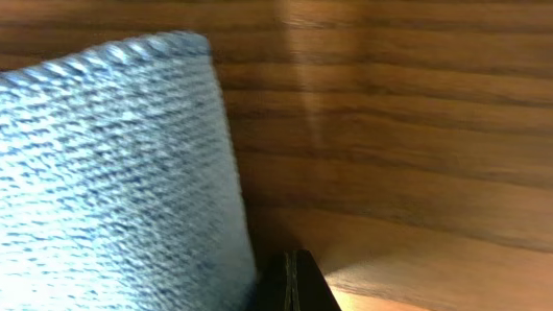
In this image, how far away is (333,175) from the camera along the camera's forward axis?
0.282 feet

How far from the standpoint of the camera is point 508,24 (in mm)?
67

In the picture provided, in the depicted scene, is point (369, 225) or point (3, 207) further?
point (369, 225)

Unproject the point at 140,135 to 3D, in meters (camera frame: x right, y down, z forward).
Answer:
(-0.025, -0.004, 0.063)

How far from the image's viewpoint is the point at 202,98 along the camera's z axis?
2.79 inches

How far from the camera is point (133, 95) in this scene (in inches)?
2.43

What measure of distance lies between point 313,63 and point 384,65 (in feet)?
0.052

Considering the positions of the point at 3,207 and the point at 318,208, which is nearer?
the point at 3,207

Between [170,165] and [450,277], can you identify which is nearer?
[170,165]

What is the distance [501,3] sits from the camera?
0.217ft

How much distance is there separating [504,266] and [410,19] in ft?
0.215

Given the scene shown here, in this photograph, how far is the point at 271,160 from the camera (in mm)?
88

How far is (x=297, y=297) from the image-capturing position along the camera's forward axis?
68 mm

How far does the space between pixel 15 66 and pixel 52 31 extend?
1.7 centimetres

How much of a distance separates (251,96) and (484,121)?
0.054 metres

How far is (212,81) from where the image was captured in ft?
0.240

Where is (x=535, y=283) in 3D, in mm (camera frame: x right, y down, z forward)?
(66, 32, 83)

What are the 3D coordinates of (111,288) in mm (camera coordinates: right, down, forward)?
(-33, 27, 69)

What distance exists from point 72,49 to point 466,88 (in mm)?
98

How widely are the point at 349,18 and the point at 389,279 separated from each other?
0.224 ft

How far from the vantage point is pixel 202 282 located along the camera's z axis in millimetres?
73
